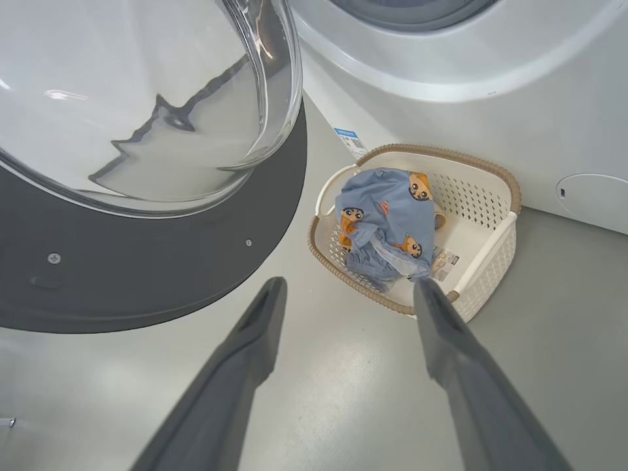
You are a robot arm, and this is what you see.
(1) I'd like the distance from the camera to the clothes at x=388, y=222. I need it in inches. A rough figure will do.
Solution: 18
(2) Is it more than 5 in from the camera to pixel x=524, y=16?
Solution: Yes
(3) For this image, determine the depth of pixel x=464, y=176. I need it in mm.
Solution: 440
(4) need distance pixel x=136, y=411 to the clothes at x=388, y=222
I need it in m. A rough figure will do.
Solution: 0.71
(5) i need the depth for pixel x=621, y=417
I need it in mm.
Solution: 299
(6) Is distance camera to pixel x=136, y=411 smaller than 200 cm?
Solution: Yes
